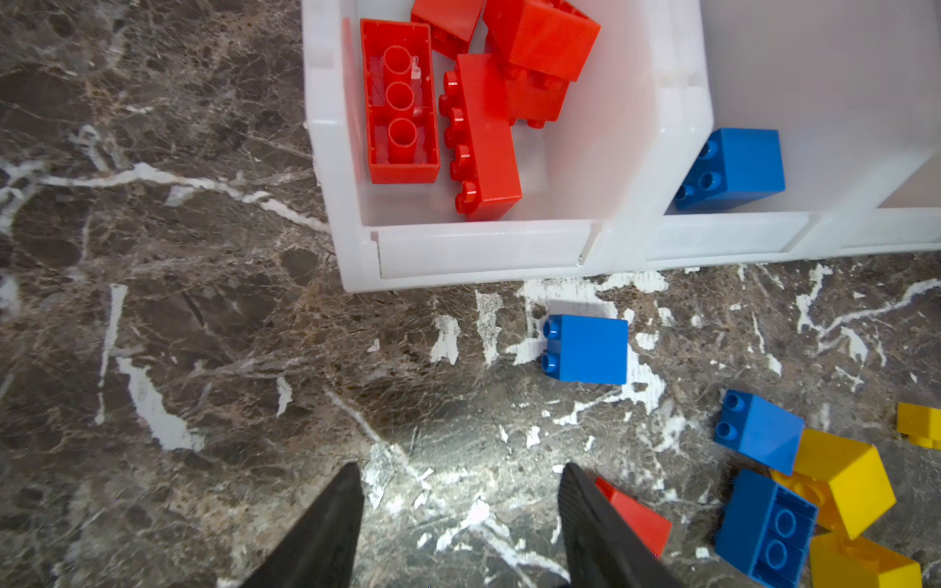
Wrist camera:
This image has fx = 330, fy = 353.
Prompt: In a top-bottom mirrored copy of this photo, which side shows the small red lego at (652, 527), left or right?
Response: Right

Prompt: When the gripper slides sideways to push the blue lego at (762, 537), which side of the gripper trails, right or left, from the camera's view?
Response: Left

